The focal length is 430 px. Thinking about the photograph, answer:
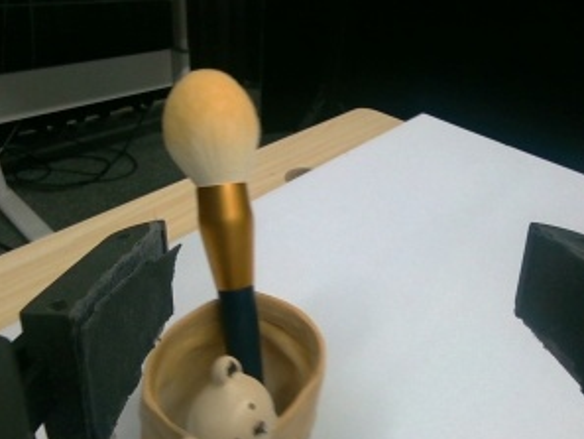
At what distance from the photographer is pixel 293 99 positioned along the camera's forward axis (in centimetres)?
163.3

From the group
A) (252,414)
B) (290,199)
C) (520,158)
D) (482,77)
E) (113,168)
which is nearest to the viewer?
(252,414)

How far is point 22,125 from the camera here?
1795 millimetres

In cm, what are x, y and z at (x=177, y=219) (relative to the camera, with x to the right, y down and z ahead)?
(-10.8, 0.0, 40.9)

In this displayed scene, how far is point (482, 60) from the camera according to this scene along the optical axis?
1.074 metres

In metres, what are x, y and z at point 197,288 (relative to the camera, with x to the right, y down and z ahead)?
(-0.069, 0.050, 0.315)

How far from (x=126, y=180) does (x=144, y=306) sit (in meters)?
1.682

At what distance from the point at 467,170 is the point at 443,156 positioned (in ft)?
0.118

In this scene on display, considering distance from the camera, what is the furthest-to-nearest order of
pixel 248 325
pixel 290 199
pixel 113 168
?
pixel 113 168 > pixel 290 199 > pixel 248 325

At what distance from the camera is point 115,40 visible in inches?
62.59

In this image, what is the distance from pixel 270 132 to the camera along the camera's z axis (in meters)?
1.749

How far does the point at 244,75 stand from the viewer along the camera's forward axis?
95.49 inches

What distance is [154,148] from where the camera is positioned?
6.063 feet

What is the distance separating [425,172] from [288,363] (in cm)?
33.9

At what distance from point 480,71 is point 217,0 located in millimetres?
1461

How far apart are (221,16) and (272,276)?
2104mm

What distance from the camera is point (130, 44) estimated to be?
5.344 feet

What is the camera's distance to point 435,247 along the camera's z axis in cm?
37.5

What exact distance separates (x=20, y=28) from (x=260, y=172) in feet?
4.428

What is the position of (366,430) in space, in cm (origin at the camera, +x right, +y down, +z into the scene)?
(4.2, 11.8, 23.8)

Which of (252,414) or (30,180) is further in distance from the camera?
(30,180)

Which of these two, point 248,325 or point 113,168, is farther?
point 113,168

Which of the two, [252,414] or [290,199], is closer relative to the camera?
[252,414]
